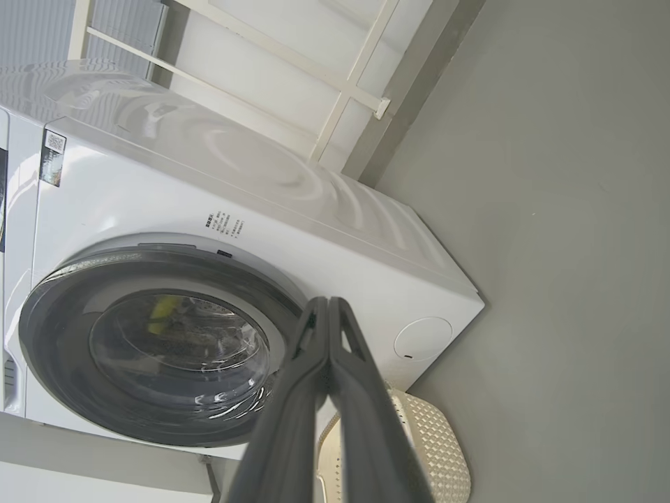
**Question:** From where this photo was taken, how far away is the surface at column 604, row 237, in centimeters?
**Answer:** That's 46.1 centimeters.

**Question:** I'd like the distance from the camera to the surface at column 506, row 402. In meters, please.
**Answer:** Somewhere near 0.509 meters.

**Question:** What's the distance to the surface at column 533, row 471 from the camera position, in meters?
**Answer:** Approximately 0.436 meters.

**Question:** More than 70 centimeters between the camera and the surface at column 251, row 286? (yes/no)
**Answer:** no

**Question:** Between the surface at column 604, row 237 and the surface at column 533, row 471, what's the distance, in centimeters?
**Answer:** 31.7 centimeters

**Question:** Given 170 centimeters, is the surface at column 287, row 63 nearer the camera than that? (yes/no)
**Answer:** yes

